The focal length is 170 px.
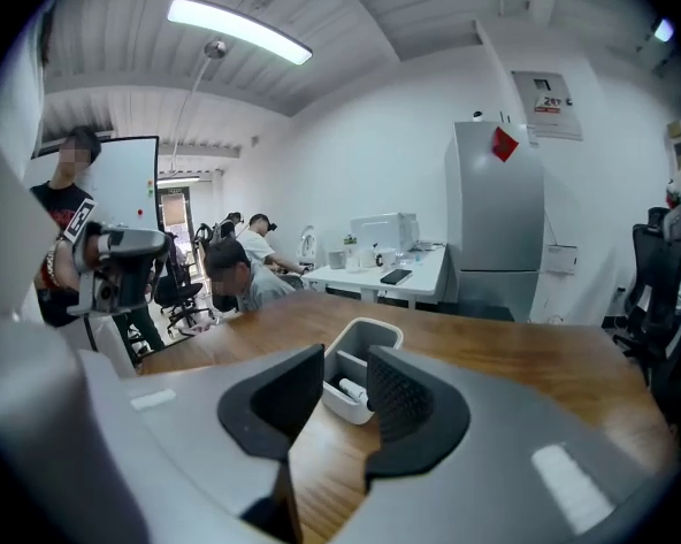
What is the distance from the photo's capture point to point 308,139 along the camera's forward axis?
1.982 metres

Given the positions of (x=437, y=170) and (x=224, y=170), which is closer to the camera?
(x=437, y=170)

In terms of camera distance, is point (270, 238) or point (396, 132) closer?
point (396, 132)

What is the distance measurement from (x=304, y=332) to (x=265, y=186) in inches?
123.84

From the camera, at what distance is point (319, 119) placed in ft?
5.926

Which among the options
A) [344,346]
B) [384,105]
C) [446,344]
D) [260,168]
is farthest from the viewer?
[260,168]

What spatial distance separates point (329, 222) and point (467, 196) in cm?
160.1

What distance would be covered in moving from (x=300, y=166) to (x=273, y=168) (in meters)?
0.717

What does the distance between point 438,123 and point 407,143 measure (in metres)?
0.342

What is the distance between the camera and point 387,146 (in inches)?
57.08

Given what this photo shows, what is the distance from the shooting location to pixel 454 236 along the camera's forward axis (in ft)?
3.332

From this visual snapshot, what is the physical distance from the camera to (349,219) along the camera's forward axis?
1928 mm

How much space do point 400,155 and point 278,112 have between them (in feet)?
6.466

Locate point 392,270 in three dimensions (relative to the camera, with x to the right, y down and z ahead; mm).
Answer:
(230, -4, 741)

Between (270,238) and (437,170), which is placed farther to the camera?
(270,238)

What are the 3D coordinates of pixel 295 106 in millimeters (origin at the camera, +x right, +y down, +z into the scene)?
(-708, -2496, 1949)

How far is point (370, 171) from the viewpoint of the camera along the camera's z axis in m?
1.627

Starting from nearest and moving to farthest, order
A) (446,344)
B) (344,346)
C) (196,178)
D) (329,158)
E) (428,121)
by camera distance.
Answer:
(344,346), (446,344), (428,121), (329,158), (196,178)

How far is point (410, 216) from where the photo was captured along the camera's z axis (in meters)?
0.984

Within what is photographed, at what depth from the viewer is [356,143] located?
162.7 centimetres

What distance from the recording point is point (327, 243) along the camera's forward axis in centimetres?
221.3

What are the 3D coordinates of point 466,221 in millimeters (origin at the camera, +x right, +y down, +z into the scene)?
(685, -270, 793)

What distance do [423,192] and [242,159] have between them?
12.574ft
